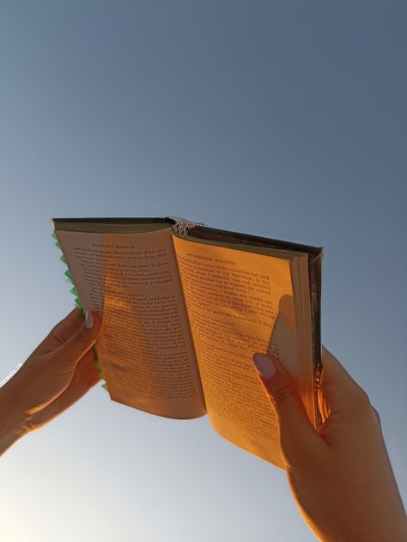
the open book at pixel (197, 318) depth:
48.0 cm.
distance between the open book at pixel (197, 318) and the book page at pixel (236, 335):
3.7 cm.
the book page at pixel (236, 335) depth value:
45.9 cm.
